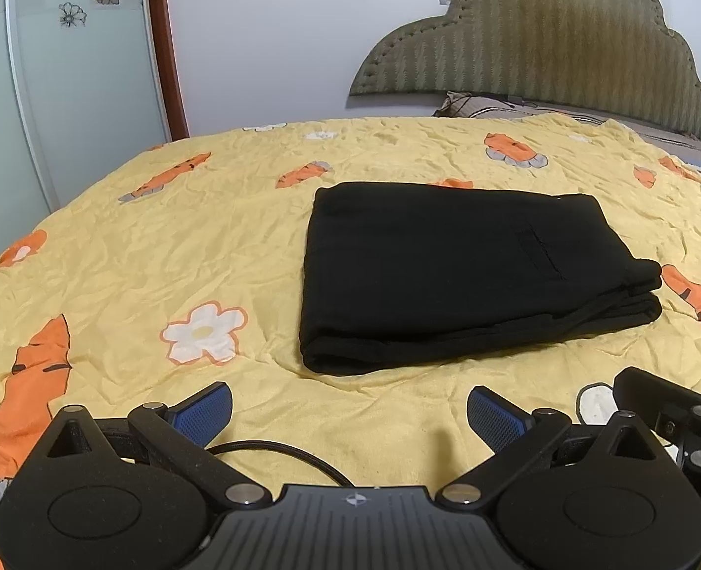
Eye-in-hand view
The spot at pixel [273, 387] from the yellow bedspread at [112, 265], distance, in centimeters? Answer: 24.8 centimeters.
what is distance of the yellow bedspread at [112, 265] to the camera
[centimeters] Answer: 32.0 centimeters.
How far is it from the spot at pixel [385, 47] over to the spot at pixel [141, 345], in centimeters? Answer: 136.1 centimeters.
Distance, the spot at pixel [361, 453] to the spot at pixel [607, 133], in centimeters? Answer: 98.9 centimeters.
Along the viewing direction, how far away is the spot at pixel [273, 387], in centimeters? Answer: 19.6 centimeters.
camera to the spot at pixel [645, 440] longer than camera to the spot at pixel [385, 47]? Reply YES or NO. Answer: NO.
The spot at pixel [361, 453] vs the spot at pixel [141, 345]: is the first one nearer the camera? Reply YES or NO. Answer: YES.
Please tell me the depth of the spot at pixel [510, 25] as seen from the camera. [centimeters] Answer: 106.1 centimeters.
